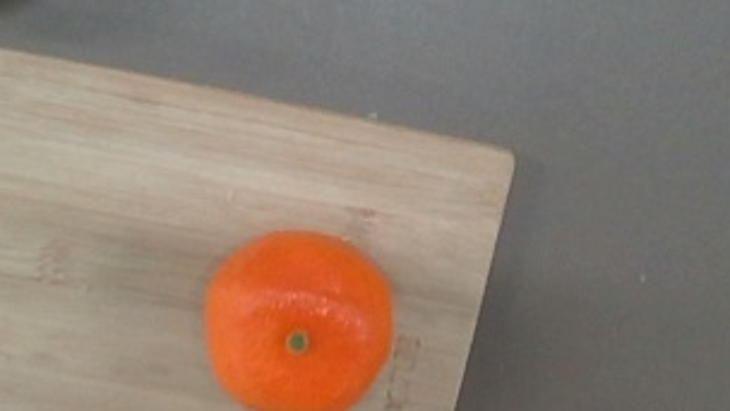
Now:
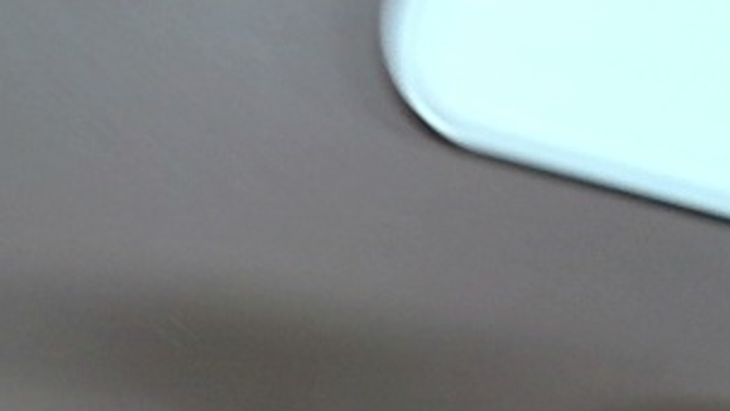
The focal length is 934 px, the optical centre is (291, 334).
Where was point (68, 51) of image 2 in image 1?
out of view
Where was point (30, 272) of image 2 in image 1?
[729, 381]
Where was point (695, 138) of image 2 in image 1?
out of view
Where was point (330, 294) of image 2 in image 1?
out of view
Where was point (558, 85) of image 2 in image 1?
out of view
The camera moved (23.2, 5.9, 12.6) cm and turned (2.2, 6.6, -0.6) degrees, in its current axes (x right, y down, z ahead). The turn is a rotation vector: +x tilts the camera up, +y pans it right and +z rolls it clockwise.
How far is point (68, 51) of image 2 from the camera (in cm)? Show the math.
In image 1: out of view, so can't triangulate
Depth by eye: about 29.1 cm
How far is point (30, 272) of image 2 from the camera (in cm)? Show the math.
In image 1: (729, 381)
Lens distortion: small
With the camera's turn undone = (729, 381) rotated by (-2.2, -6.6, 0.6) degrees = (604, 418)
Shift in x = 604 - 30 = 574 px
Pixels from centre = 604 - 291 = 313 px
Depth = (focal length * move right - pixels from centre * move ahead) / shift = (934 * 23.2 - 313 * 12.6) / 574 = (21668.8 - 3943.8) / 574 = 17725 / 574 = 30.9 cm
